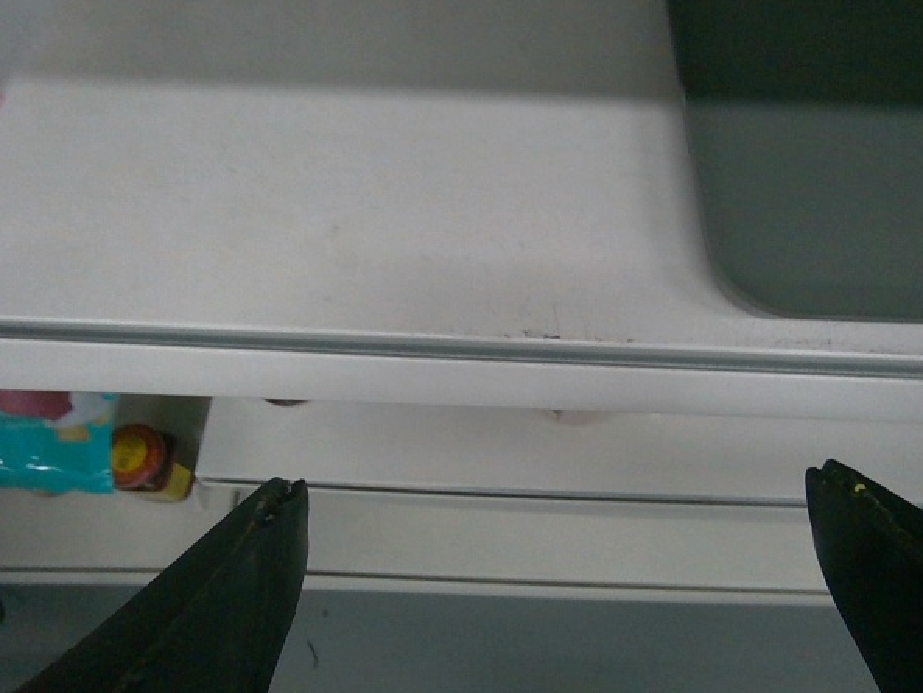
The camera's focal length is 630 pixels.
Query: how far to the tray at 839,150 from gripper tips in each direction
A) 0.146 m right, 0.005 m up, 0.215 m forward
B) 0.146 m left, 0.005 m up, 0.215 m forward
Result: A
